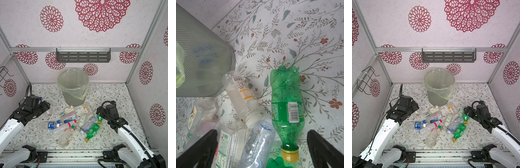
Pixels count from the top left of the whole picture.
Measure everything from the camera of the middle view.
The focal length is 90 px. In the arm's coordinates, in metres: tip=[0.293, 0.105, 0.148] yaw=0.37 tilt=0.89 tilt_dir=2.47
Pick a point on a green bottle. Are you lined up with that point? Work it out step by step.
Green bottle: at (287, 104)
Where the gripper would land if it went straight down: (285, 124)
Gap right in the image ≈ 0.006 m
Gap up in the image ≈ 0.031 m
Image right, in the arm's axes = (cos(yaw), sin(yaw)) = (cos(0.37), sin(0.37)) = (0.932, 0.362)
Image up, in the arm's axes = (-sin(yaw), cos(yaw)) = (-0.362, 0.932)
Move = gap right * image right + gap up * image up = 0.006 * (0.932, 0.362) + 0.031 * (-0.362, 0.932) = (-0.006, 0.031) m
Target = tip + move = (0.293, 0.105) + (-0.006, 0.031) = (0.287, 0.136) m
Length of the move = sqrt((-0.006)^2 + 0.031^2) = 0.032 m
Lined up (within 0.02 m)? 0.032 >= 0.02, so no
